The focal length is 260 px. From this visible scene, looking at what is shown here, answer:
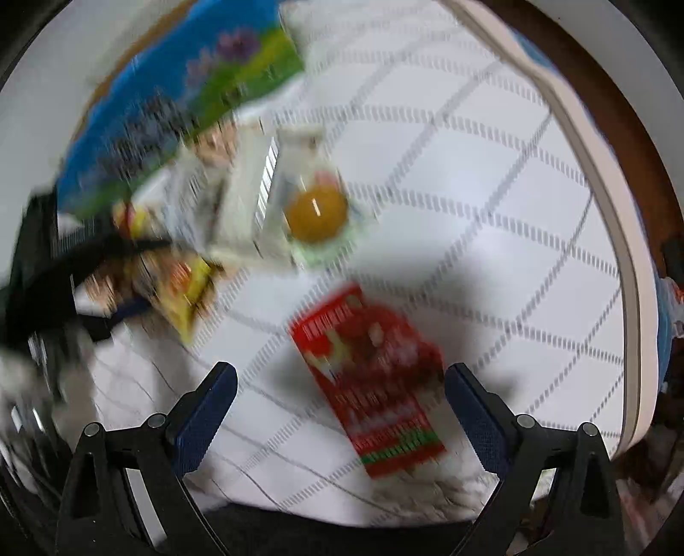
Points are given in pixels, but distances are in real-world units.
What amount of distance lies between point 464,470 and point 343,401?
0.108 m

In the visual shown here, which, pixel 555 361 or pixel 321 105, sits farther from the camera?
pixel 321 105

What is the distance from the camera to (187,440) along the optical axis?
0.060 meters

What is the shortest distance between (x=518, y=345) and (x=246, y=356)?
0.190m

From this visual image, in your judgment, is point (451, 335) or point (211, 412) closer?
point (211, 412)

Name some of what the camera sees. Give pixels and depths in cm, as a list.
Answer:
- quilt [491, 214]: 13.2 cm
- orange-yellow ball [316, 214]: 15.0 cm
- red packet [372, 377]: 16.0 cm
- box wall [170, 99]: 13.3 cm

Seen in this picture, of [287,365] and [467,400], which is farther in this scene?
[287,365]

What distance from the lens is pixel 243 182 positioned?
0.179 metres

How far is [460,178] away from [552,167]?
69 millimetres

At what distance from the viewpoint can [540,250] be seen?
0.124 meters

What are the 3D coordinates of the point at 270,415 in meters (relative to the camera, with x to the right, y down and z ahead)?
(-0.055, 0.101, 0.187)

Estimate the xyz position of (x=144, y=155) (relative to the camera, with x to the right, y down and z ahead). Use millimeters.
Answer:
(-186, -126, 175)

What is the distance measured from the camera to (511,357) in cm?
13.3

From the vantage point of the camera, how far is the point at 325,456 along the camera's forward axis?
177 mm

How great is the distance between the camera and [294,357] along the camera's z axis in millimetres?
178

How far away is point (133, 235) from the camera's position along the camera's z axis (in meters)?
0.214

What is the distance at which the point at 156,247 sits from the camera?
0.546 ft

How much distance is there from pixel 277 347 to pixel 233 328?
0.135 ft
